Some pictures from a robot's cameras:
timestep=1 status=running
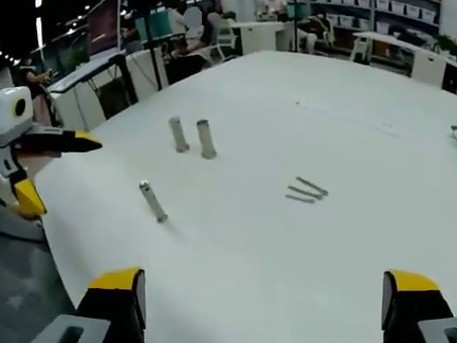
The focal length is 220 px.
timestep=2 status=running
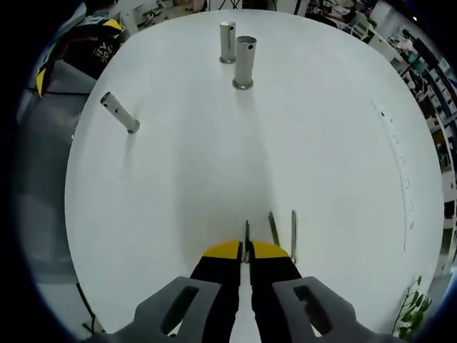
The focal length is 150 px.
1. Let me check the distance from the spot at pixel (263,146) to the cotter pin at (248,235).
0.084 m.
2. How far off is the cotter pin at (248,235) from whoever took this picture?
0.122 m.
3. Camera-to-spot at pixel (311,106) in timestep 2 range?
0.159 m.
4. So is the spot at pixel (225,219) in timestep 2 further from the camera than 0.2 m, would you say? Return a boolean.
False
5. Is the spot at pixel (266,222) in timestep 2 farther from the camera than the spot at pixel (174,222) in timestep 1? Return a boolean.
False
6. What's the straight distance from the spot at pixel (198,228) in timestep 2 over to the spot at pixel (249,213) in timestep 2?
0.047 m.
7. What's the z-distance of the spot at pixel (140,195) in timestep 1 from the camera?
0.337 m.
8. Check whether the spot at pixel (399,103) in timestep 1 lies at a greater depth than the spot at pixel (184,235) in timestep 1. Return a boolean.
True
